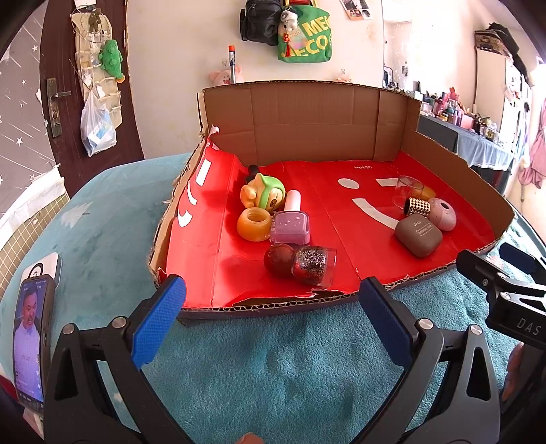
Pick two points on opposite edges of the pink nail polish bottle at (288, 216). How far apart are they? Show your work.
True size ≈ 3.2 cm
Endpoints: (274, 215), (308, 218)
Size in the image = √((308 - 274)² + (218 - 215)²) = 34 px
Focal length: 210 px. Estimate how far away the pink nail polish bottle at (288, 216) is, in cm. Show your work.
Distance = focal length × true size / size in the image = 210 × 3.2 / 34 = 19.8 cm
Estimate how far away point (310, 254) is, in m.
0.15
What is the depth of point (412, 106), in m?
0.27
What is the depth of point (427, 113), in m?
1.11
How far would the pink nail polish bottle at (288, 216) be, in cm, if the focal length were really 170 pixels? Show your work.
Distance = focal length × true size / size in the image = 170 × 3.2 / 34 = 16.0 cm
